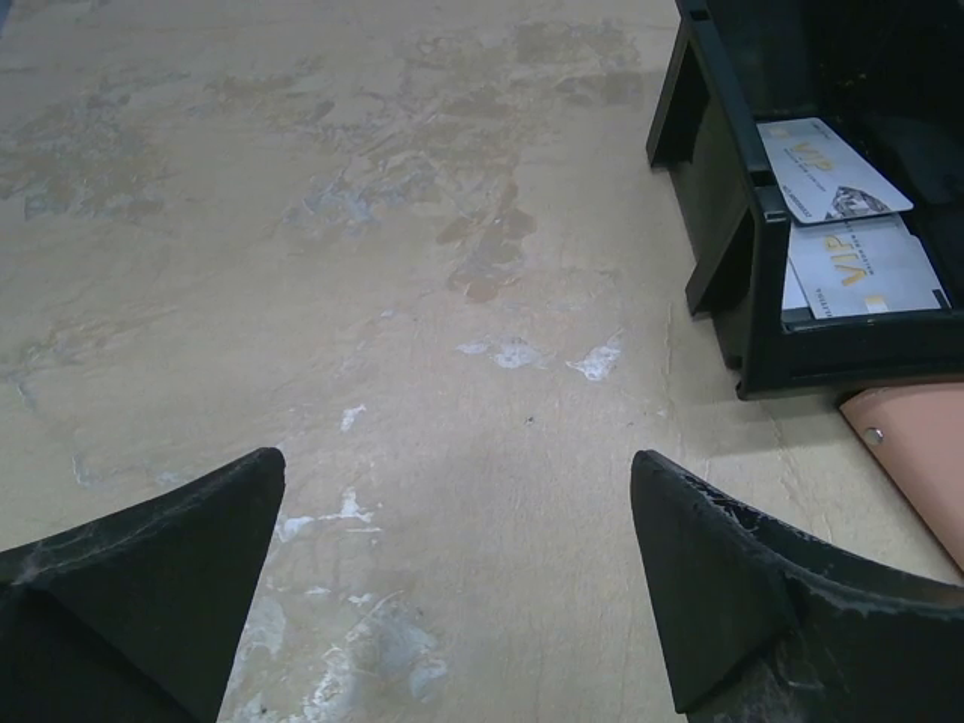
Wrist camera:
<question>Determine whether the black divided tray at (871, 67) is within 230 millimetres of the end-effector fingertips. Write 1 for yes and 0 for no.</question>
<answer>0</answer>
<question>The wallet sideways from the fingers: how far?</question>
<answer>Right by 165 millimetres</answer>
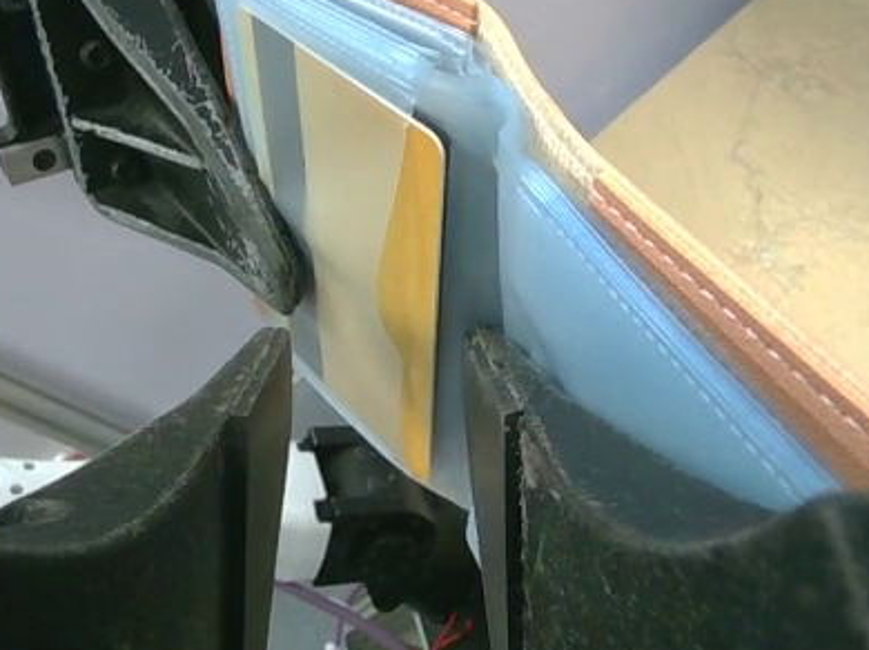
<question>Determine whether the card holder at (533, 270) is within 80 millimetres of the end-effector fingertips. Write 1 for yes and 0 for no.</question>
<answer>1</answer>
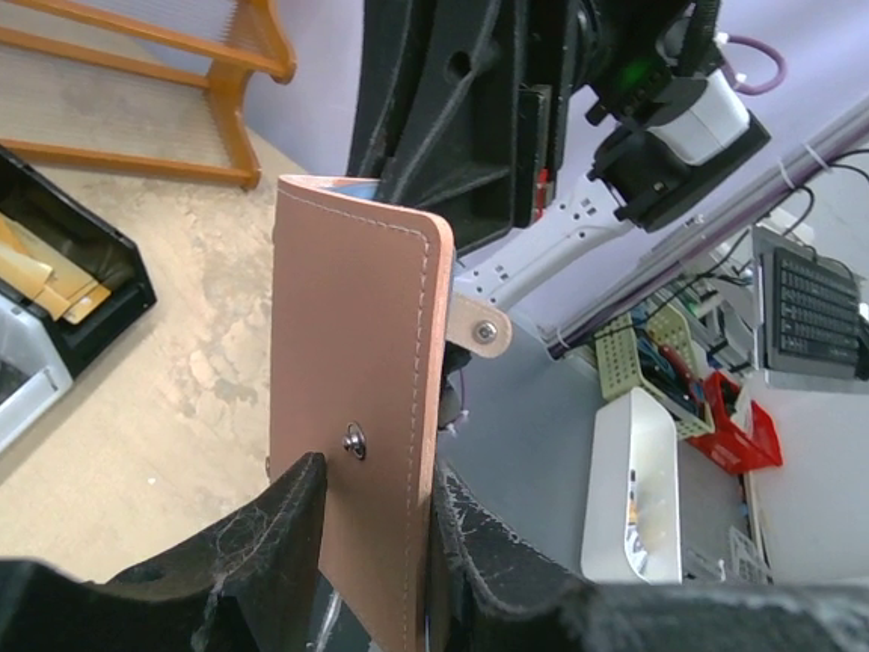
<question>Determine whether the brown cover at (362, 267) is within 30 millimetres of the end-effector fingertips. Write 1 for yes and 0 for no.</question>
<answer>0</answer>
